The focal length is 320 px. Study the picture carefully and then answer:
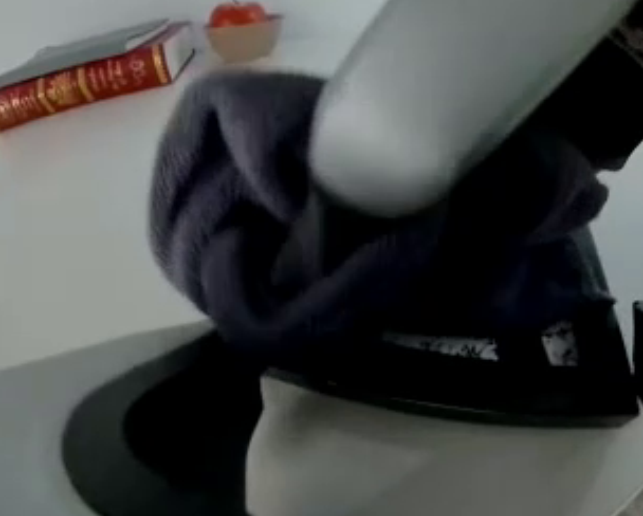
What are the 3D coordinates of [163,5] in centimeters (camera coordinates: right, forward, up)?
(-28.1, 41.3, 36.1)

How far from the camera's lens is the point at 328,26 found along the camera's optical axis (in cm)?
44.8

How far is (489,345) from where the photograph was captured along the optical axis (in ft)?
0.301

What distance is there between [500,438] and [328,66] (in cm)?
38.5

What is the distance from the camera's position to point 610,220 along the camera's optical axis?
127mm

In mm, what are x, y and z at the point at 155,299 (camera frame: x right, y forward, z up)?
(-75, 152, -20)

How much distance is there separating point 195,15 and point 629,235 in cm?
61.0

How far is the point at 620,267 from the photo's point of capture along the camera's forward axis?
109mm

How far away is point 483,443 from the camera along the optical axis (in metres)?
0.087

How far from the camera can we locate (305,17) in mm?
437

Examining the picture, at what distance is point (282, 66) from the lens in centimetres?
35.9

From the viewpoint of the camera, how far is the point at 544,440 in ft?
0.264

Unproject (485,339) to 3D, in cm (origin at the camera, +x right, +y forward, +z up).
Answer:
(4.9, 9.3, -2.8)

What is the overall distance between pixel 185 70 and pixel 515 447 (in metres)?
0.489

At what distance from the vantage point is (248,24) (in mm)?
363

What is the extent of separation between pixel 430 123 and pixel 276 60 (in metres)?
0.413
